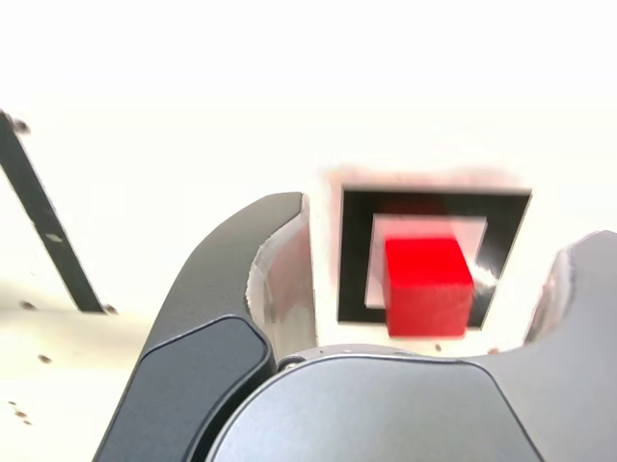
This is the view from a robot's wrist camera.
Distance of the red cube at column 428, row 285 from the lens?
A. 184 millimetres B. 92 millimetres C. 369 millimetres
A.
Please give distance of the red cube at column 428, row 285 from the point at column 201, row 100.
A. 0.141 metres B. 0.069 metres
A.
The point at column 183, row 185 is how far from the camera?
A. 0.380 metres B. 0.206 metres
B.
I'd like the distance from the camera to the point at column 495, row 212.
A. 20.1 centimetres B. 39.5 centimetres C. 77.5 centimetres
A.
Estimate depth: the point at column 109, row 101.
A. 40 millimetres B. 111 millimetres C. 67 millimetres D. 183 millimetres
D.
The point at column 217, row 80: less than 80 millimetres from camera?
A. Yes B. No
B.
